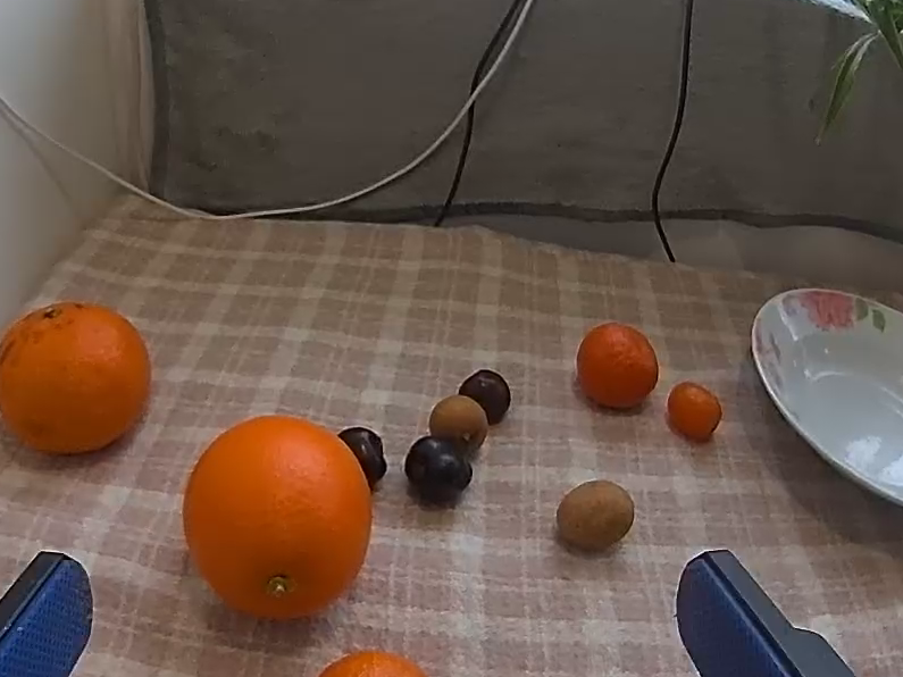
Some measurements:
Input: In a left-to-right mirrored copy of this picture, which half holds the part of the flowered plate at pixel (x=863, y=381): left or right?
A: left
B: right
Output: A: left
Input: To get the brown fruit at pixel (x=599, y=509) more centred, should the arm rotate the camera a bit right?
A: no
B: yes
Output: B: yes
Input: Would a coin placed midway between the large orange at pixel (x=276, y=499) and the brown fruit at pixel (x=599, y=509) be on the left of the brown fruit at pixel (x=599, y=509) in the photo?
A: yes
B: no
Output: A: yes
Input: If the flowered plate at pixel (x=863, y=381) were nudged away from the picture's centre line, which way would it travel, left or right?
A: left
B: right
Output: B: right
Input: Which word should not go in the gap of 'in real life, the brown fruit at pixel (x=599, y=509) is ___ than the large orange at pixel (x=276, y=499)', smaller or bigger?
A: smaller
B: bigger
Output: B: bigger
